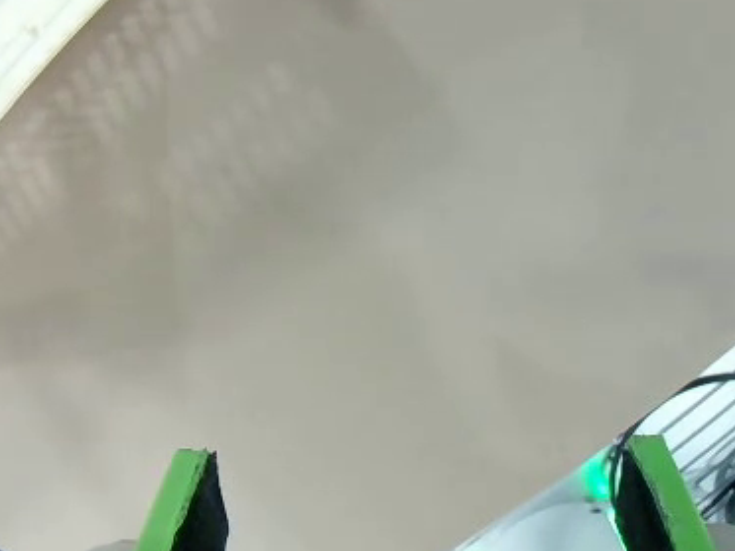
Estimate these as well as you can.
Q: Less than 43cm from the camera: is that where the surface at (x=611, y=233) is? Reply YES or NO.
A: YES
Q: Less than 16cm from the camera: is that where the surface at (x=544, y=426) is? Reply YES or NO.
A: NO
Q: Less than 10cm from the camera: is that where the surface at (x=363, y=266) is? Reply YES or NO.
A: NO
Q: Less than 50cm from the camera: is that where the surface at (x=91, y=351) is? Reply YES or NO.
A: YES
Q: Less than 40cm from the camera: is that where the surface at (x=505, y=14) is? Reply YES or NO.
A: YES
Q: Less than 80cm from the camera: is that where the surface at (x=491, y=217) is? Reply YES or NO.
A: YES
